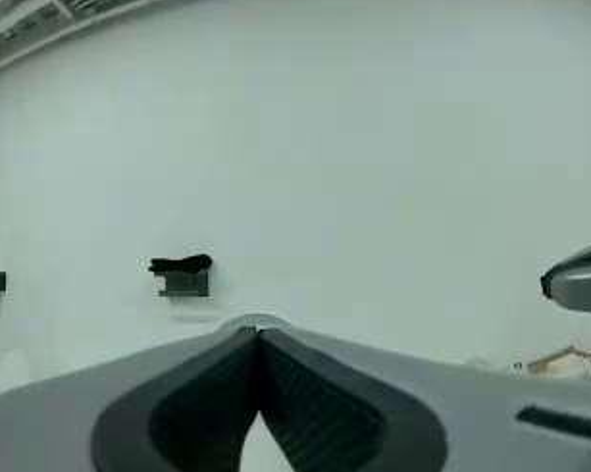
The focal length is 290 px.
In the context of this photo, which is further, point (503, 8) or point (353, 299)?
point (503, 8)

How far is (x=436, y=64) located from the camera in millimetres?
1078

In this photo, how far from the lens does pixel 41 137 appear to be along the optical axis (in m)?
1.196

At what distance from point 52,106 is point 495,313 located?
2.325 m

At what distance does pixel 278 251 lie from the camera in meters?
1.024

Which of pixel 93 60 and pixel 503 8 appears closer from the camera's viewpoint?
pixel 503 8

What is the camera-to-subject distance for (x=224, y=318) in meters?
1.006

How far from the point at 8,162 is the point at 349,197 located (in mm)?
1892

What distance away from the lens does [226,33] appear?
1.182 metres

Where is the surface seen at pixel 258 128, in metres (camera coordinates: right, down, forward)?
(-0.142, -0.429, 1.096)

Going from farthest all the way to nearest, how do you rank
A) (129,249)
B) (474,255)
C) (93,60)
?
(93,60), (129,249), (474,255)

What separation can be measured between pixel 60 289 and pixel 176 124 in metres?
0.917

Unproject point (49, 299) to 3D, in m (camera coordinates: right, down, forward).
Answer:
(-1.103, 0.333, 1.063)

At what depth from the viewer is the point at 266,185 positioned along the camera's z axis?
106.0 cm

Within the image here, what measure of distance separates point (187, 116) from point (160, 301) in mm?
779

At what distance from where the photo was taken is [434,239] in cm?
99.0

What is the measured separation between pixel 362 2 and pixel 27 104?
2.063 m

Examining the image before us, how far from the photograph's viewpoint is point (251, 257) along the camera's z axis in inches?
40.45

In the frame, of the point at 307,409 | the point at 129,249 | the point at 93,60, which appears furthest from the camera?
the point at 93,60

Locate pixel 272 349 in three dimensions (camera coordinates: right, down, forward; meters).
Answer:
(-0.008, 0.041, 0.102)

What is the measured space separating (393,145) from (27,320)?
1809 millimetres

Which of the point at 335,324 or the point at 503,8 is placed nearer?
the point at 335,324

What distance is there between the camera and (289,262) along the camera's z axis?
1015 millimetres
